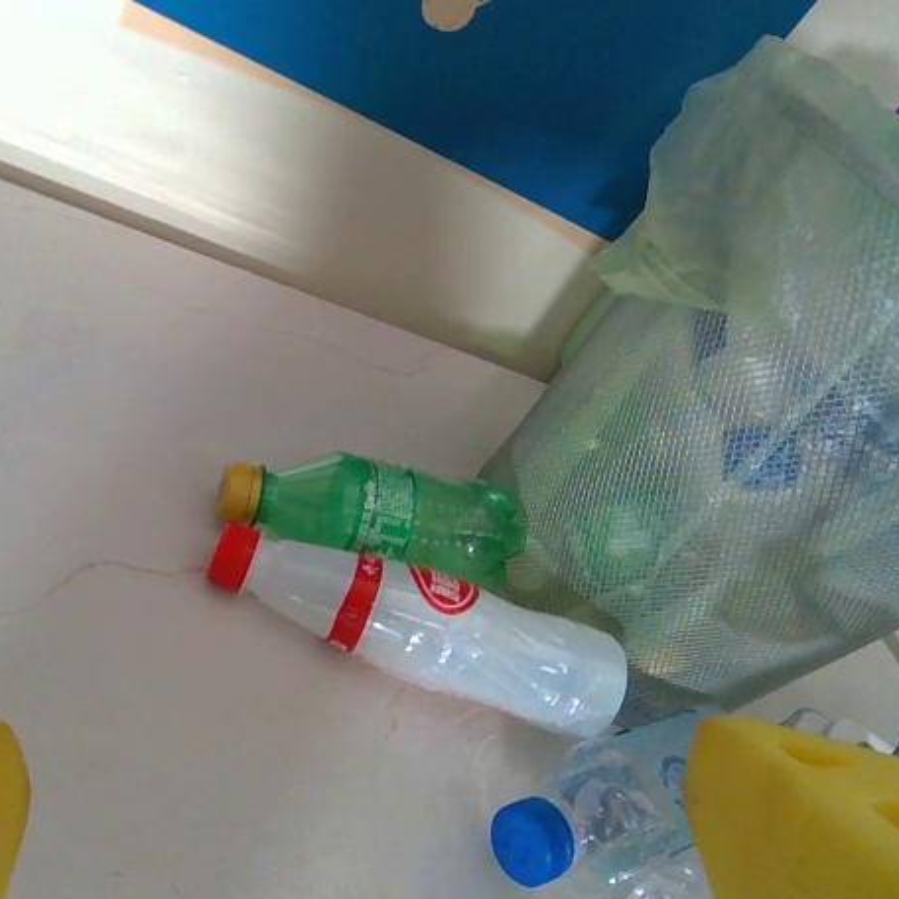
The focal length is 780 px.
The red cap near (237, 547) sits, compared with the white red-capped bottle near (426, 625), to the left in the photo.
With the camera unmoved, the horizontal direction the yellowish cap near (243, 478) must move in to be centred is right.
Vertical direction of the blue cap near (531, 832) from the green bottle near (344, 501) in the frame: down
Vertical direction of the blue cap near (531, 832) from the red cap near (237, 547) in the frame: down
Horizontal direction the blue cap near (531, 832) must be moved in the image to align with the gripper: left.
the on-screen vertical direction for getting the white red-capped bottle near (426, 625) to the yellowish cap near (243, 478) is up
